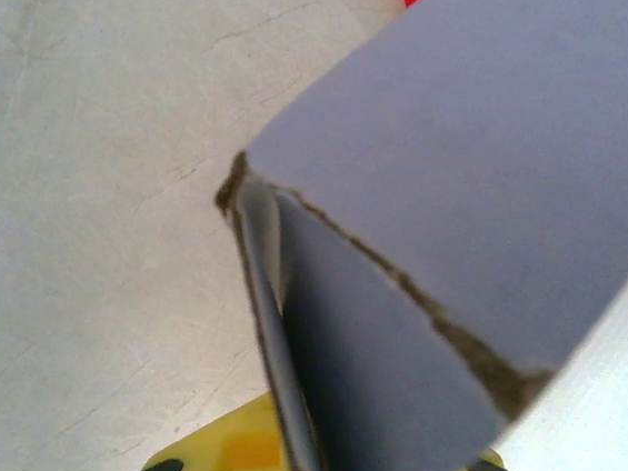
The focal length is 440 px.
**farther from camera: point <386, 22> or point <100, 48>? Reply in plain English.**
Point <386, 22>, it's more distant.

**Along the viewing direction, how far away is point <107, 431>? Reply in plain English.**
0.172m from the camera.

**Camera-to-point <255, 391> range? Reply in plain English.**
It's about 0.206m away.

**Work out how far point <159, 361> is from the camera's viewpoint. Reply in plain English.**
About 0.183m from the camera.

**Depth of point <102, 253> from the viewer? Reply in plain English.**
About 0.172m.

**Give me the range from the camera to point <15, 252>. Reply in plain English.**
Its depth is about 0.156m.

